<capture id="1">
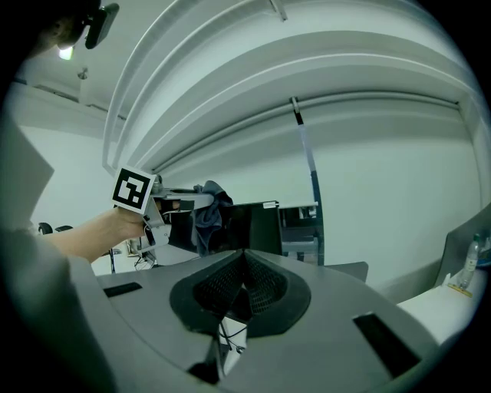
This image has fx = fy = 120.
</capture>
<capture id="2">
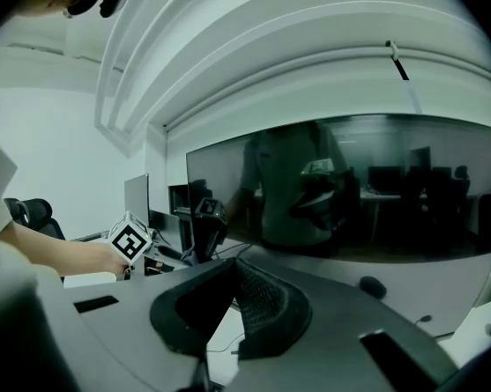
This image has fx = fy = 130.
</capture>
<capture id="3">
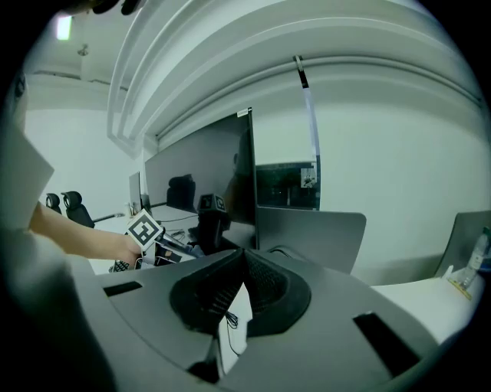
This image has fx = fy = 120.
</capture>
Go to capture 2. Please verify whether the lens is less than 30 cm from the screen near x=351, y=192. Yep
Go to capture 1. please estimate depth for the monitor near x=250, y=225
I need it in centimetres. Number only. 23.3
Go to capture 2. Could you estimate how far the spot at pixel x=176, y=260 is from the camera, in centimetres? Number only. 26.6
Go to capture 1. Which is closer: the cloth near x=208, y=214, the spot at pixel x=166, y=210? spot at pixel x=166, y=210
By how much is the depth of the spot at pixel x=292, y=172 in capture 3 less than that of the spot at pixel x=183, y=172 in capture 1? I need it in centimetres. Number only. 49.2
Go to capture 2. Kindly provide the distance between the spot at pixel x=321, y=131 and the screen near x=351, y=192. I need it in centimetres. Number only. 8.2
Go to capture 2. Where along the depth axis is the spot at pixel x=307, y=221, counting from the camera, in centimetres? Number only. 16.8
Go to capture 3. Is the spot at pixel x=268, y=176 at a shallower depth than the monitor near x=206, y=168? Nope
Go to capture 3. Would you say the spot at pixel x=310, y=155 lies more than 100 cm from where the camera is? Nope
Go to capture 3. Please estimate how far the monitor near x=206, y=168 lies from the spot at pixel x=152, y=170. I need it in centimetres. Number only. 37.1
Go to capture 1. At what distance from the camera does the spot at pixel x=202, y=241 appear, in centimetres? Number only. 23.8
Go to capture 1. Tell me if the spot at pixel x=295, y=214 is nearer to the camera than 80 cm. Yep
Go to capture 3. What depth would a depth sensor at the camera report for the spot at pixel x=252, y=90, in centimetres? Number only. 59.5
